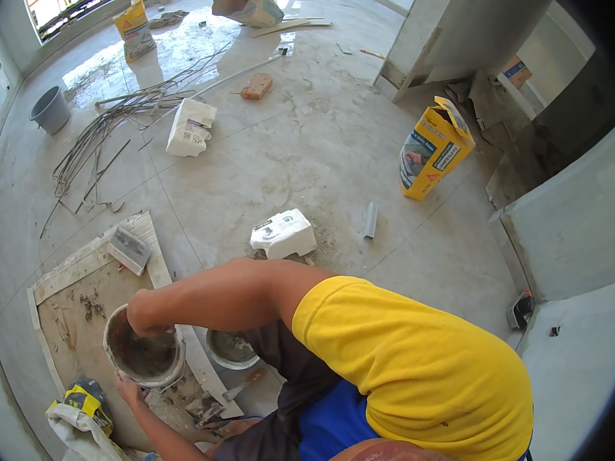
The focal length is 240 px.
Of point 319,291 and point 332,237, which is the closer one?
point 319,291

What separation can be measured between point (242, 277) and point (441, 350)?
218mm

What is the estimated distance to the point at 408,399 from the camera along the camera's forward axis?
118 mm

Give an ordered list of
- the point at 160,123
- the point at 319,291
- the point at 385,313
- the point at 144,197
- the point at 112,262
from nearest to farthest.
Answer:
1. the point at 385,313
2. the point at 319,291
3. the point at 112,262
4. the point at 144,197
5. the point at 160,123

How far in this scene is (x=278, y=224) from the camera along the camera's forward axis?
0.799m

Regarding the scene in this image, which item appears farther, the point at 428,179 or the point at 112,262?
the point at 428,179

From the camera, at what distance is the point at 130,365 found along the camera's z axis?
0.489m

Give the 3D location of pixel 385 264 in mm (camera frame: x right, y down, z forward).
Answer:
(308, 134, 889)

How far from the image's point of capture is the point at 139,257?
650mm

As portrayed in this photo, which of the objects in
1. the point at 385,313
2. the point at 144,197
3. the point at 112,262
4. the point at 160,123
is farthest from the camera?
the point at 160,123

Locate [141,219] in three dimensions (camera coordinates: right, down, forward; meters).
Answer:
(-0.604, -0.043, 0.708)

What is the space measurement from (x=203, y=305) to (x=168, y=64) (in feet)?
5.177

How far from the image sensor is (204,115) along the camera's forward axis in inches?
33.51

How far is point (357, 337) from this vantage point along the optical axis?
0.586 feet

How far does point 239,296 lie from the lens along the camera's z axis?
25.3cm

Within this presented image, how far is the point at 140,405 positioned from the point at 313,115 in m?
1.277

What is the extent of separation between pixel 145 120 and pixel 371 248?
123.1 centimetres

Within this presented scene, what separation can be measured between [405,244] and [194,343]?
881 mm

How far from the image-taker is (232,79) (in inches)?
42.04

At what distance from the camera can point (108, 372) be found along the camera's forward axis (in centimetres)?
50.8

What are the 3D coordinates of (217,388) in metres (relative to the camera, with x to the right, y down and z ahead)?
(-0.275, 0.510, 0.591)

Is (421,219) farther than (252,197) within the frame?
Yes

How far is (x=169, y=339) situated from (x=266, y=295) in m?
0.479
